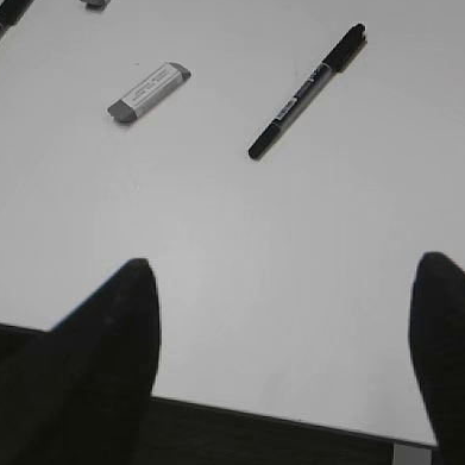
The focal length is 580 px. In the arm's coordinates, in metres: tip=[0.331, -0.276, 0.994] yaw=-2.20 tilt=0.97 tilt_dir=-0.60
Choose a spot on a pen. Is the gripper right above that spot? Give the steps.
Pen: at (345, 50)
Where the gripper would land: (300, 441)
Gap right in the picture ~ 0.039 m
Gap up in the picture ~ 0.259 m
Picture right, in the arm's axes = (cos(yaw), sin(yaw)) = (cos(-2.20), sin(-2.20)) = (-0.589, -0.808)
Picture up, in the arm's axes = (-sin(yaw), cos(yaw)) = (0.808, -0.589)
Move = gap right * picture right + gap up * picture up = 0.039 * (-0.589, -0.808) + 0.259 * (0.808, -0.589) = (0.186, -0.184) m
Goal = tip + move = (0.331, -0.276) + (0.186, -0.184) = (0.517, -0.460) m
Distance to move = sqrt(0.186**2 + (-0.184)**2) = 0.262 m
Lined up (within 0.02 m)? 0.262 >= 0.02, so no
